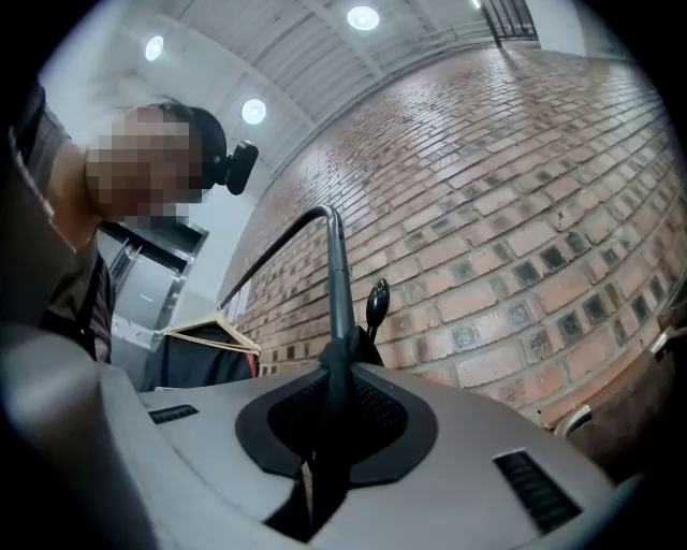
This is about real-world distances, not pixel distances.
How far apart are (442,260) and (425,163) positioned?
421 millimetres

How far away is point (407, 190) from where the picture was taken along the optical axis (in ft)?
1.66

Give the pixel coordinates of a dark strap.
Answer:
(329, 392)

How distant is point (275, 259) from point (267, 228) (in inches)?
28.00

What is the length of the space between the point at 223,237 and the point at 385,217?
10.309 ft

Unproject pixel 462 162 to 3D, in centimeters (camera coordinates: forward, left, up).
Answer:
(40.0, -38.5, 36.3)

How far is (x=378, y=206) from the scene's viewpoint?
566mm

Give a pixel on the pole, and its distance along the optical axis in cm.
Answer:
(337, 285), 17.9 cm

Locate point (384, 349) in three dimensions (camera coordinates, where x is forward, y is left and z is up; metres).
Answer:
(0.342, -0.092, -0.171)

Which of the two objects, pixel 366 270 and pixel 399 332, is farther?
pixel 366 270

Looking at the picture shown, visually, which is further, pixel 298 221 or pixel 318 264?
pixel 318 264

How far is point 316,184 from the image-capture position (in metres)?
1.16

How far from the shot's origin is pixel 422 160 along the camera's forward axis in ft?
1.71

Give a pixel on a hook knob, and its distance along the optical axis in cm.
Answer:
(376, 301), 14.4 cm

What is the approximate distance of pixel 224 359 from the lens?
58.5 centimetres

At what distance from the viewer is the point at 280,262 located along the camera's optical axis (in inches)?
36.51

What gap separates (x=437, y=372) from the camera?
0.836 ft

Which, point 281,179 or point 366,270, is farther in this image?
point 281,179

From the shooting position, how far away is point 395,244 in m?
0.45

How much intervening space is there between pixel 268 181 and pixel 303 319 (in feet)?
15.48

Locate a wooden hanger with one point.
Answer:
(209,331)
